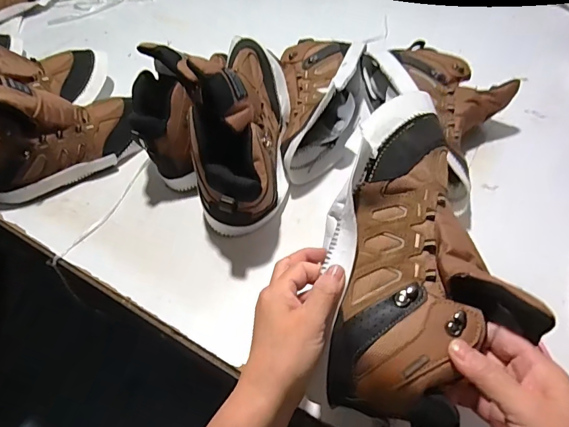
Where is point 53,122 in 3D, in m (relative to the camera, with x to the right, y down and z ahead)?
(-0.312, -0.122, 0.536)

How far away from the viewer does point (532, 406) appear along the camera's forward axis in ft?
0.832

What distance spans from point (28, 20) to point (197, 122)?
792 millimetres

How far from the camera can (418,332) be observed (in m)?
0.303

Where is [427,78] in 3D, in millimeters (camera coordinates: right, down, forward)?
(195, -185, 590)

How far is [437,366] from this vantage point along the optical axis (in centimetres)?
29.0

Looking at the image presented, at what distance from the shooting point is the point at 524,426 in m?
0.252

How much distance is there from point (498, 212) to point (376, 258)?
33.9 centimetres

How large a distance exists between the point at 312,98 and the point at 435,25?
0.534 metres

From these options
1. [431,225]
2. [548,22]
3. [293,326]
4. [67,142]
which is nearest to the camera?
[293,326]

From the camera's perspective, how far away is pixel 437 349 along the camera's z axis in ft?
0.965

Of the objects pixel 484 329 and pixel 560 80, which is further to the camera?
pixel 560 80

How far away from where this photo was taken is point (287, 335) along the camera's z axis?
0.963 feet

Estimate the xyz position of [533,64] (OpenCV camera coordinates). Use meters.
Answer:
(0.514, -0.309, 0.906)

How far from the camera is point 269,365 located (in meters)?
0.287

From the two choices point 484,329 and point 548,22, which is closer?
point 484,329

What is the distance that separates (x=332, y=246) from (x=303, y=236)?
0.170m

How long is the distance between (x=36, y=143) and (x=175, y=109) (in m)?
0.196

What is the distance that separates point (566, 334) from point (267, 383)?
32.5cm

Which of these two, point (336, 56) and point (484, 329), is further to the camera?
point (336, 56)

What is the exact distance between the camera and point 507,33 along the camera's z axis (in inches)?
36.27

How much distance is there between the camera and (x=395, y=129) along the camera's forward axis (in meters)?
0.384

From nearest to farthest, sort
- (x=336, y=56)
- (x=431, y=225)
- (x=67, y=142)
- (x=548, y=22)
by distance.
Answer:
(x=431, y=225) < (x=67, y=142) < (x=336, y=56) < (x=548, y=22)
